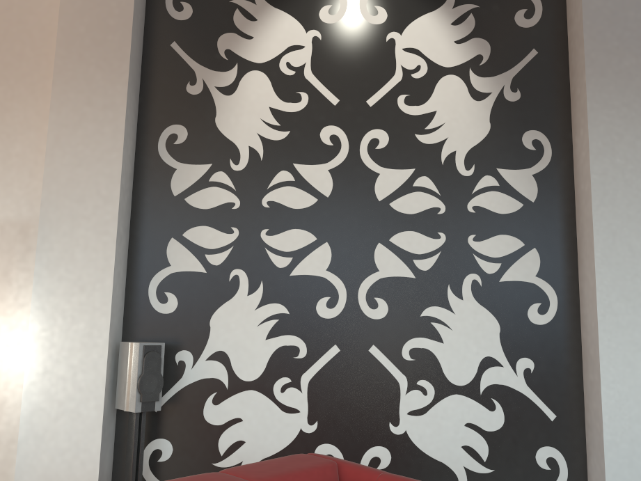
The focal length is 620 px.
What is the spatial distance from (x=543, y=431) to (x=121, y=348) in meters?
2.17

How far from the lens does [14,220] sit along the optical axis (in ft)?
10.9

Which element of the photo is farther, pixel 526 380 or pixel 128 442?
pixel 526 380

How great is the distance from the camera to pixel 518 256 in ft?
10.8

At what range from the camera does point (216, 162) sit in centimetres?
337

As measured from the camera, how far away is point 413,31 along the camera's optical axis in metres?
3.48

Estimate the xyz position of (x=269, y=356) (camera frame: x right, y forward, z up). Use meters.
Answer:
(-0.26, 3.22, -0.60)

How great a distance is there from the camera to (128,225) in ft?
10.8

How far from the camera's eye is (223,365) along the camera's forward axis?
3213 millimetres

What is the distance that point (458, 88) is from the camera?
3.43 meters

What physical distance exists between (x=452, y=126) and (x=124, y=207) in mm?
1823

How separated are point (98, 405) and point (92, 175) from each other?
114cm

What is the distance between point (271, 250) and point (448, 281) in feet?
3.14

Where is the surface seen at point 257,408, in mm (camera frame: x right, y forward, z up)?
(-322, 3182, -861)

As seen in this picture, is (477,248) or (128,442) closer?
(128,442)

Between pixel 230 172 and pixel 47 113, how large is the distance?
108cm

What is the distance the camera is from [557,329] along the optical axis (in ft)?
10.6

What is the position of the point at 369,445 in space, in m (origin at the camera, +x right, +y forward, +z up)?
(0.25, 3.16, -1.04)

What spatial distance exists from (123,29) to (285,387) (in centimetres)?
207

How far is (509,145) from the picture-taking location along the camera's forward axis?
3.39 metres
